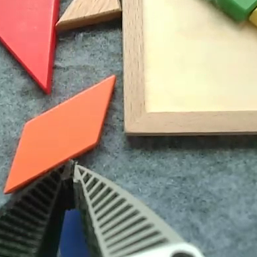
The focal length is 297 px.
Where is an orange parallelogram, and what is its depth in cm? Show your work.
Location: (61, 134)
Endpoints: (47, 111), (72, 158)
Size in the image = sqrt((72 - 47)^2 + (158 - 111)^2) = 53 px
Physical size ≈ 2.6 cm
Depth = focal length * physical size / size in the image = 297 * 2.6 / 53 = 14.6 cm
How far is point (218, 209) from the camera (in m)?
0.132
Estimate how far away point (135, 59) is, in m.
0.142
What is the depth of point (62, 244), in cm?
12.8
